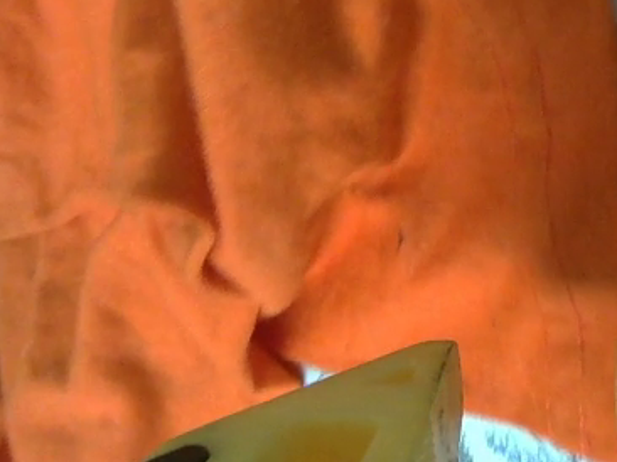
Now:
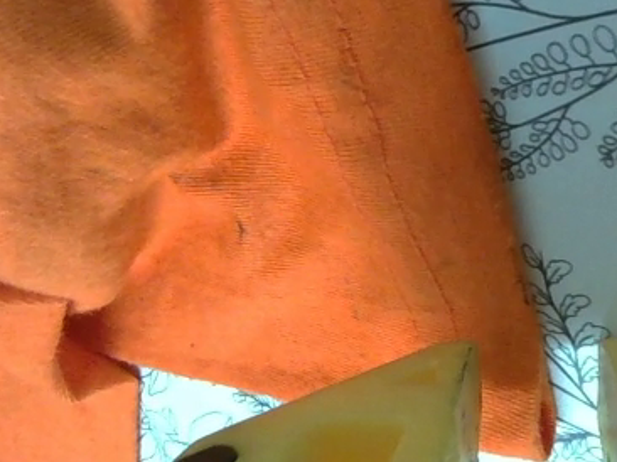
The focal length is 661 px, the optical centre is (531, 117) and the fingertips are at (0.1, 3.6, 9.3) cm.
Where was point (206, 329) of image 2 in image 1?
[358, 333]
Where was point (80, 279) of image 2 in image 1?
[276, 272]
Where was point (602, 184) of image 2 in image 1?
out of view
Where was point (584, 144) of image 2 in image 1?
out of view
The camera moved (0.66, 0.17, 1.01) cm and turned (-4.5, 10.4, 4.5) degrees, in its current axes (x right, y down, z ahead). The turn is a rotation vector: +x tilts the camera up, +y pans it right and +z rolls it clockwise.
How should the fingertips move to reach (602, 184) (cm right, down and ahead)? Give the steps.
In image 1: out of view, so can't triangulate
Depth ≈ 8.2 cm
Right of the camera = (x - centre x) · depth / focal length = (602 - 531) · 8.2 / 661 = 0.9 cm
Down from the camera = (y - centre y) · depth / focal length = (184 - 117) · 8.2 / 661 = 0.8 cm
From the fingertips = (right, down, depth) - fingertips = (0.9, 0.8, 8.2) - (0.1, 3.6, 9.3) = (0.8, -2.8, -1.1) cm
Would closing now pinch that exact spot? no
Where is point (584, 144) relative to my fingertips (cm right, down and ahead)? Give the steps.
In image 1: out of view, so can't triangulate
Depth ≈ 8.1 cm
Right of the camera = (x - centre x) · depth / focal length = (584 - 531) · 8.1 / 661 = 0.6 cm
Down from the camera = (y - centre y) · depth / focal length = (144 - 117) · 8.1 / 661 = 0.3 cm
From the fingertips = (right, down, depth) - fingertips = (0.6, 0.3, 8.1) - (0.1, 3.6, 9.3) = (0.5, -3.3, -1.2) cm
Would closing now pinch that exact spot? no
